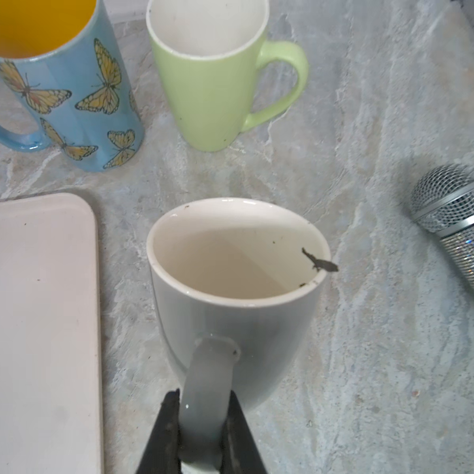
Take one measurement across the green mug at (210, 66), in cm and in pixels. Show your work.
Actual size ≈ 9.4 cm
Opposite edges: (162, 81), (290, 42)
Size in pixels = sqrt((290 - 162)^2 + (81 - 42)^2) = 134 px
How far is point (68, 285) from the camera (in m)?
0.24
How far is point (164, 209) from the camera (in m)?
0.26
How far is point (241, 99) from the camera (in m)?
0.21
